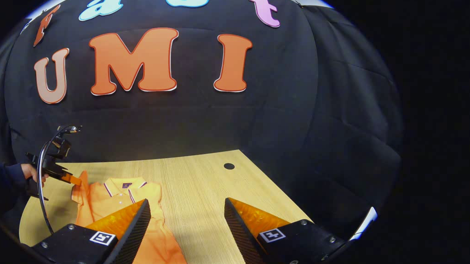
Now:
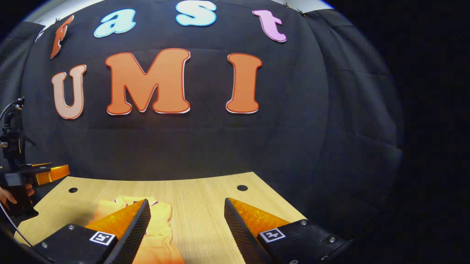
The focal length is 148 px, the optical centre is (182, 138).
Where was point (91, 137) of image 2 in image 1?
[76, 120]
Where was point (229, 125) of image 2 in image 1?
[216, 103]
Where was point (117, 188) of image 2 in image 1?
[105, 169]
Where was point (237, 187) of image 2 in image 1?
[224, 165]
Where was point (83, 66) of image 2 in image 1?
[66, 50]
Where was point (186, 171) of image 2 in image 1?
[173, 150]
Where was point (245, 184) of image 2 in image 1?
[231, 162]
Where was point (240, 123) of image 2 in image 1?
[227, 101]
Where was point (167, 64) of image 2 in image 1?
[154, 43]
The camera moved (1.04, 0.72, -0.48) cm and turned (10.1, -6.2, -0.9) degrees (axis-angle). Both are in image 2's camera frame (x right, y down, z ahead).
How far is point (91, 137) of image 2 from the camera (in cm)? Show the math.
Match in image 1: (76, 120)
Lens distortion: too large to triangulate
Estimated depth ≈ 59.3 cm
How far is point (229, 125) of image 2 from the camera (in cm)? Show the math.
Match in image 1: (216, 103)
Lens distortion: too large to triangulate
Estimated depth ≈ 61.1 cm
